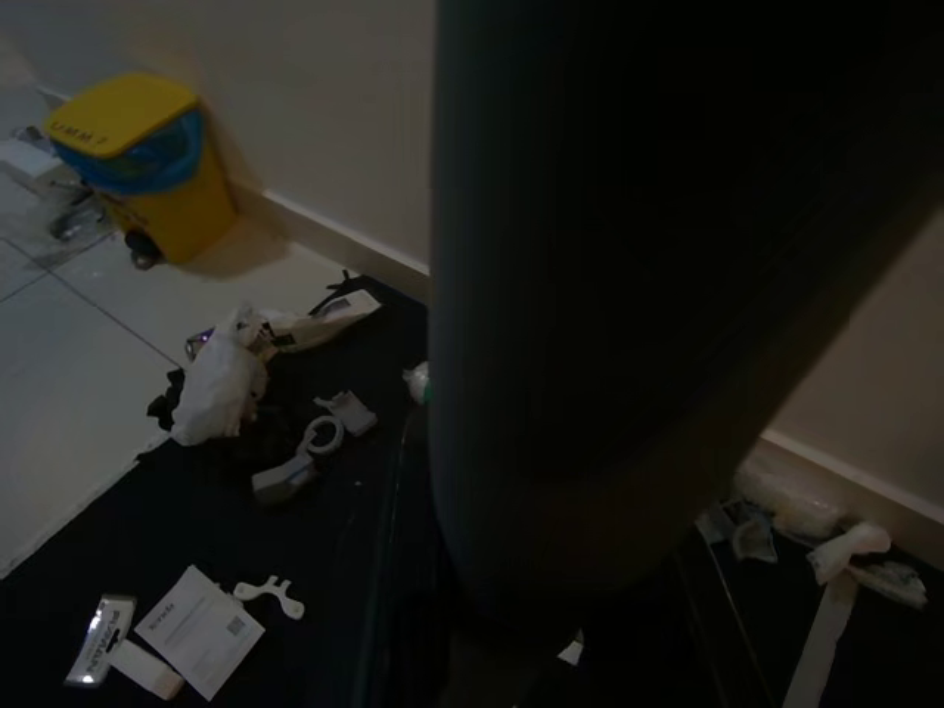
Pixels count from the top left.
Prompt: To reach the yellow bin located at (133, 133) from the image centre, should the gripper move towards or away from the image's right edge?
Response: away from

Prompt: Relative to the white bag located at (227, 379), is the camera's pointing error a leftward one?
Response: no

